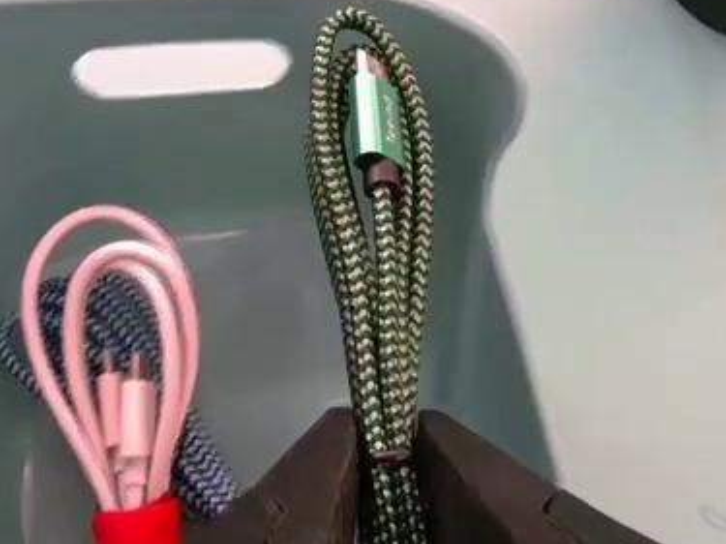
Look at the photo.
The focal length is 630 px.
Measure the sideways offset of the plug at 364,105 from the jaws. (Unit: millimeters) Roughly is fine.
Left by 4 millimeters
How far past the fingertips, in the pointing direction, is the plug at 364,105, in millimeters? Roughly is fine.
19 millimeters
